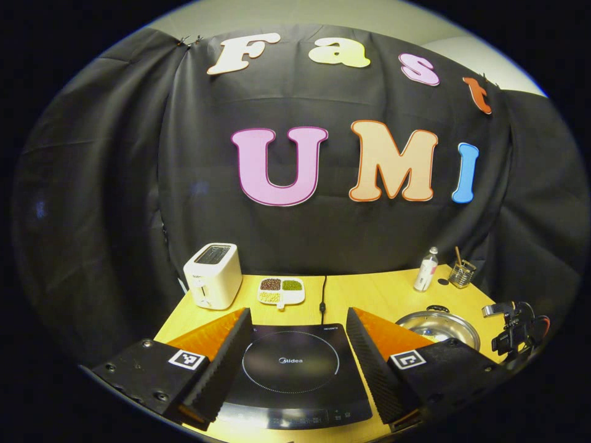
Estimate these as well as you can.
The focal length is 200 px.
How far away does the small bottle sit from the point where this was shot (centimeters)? Roughly 53.1 cm
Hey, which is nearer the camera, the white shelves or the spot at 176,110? Not found
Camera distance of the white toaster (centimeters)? Roughly 48.1 cm
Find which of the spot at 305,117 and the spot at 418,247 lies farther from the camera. The spot at 418,247
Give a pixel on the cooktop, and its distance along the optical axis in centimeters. 293,369, 28.0 cm
